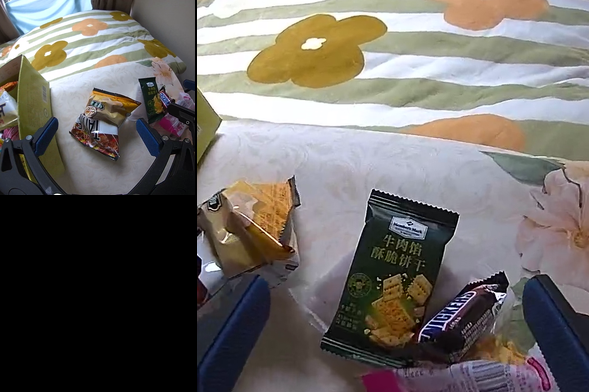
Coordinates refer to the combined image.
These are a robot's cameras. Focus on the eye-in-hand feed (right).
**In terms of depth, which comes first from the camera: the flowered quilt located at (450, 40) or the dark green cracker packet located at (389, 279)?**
the dark green cracker packet

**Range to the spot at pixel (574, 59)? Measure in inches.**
21.3 inches

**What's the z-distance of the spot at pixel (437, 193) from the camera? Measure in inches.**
10.0 inches

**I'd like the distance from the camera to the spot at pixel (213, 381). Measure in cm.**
6.9 centimetres

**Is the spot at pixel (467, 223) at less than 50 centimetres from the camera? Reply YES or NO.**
YES

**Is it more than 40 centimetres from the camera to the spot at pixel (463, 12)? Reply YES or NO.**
YES

